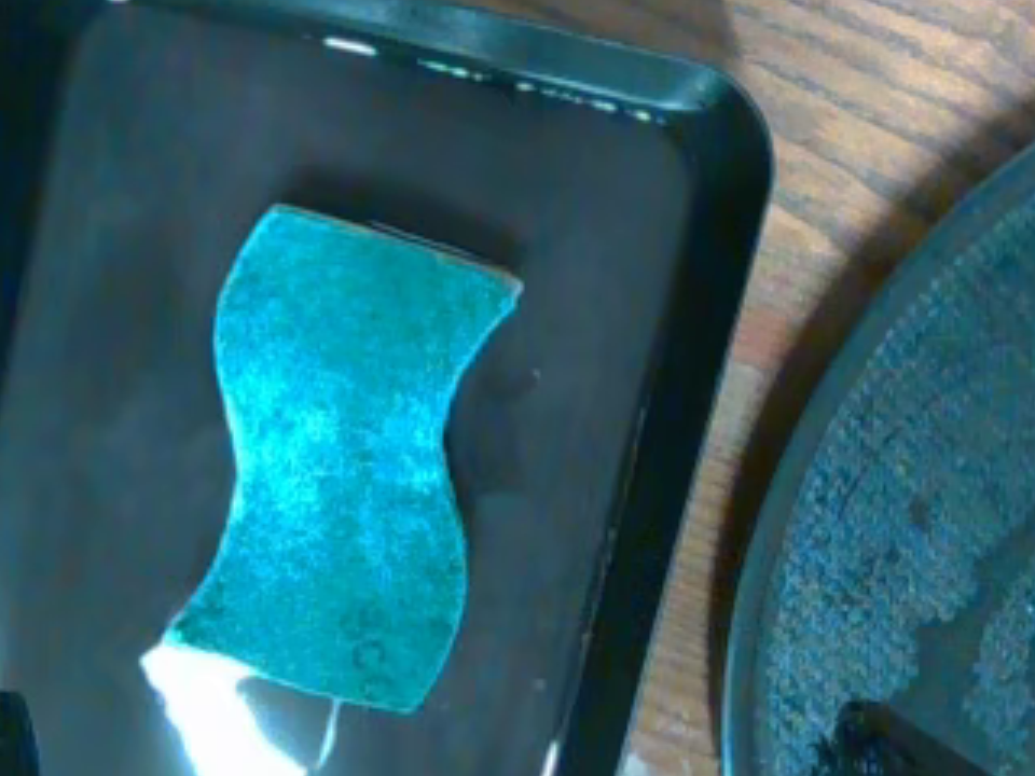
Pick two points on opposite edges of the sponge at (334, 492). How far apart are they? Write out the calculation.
Physical size ≈ 11.7 cm
Edges: (299, 693), (380, 231)
Size in pixels = sqrt((380 - 299)^2 + (693 - 231)^2) = 469 px
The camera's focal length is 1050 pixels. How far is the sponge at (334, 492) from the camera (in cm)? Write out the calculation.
Distance from the camera = focal length * physical size / size in pixels = 1050 * 11.7 / 469 = 26.2 cm
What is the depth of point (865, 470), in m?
0.292
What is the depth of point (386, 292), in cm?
25.8
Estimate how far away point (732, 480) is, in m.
0.298
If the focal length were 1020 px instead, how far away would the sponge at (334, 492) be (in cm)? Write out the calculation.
Distance from the camera = focal length * physical size / size in pixels = 1020 * 11.7 / 469 = 25.4 cm
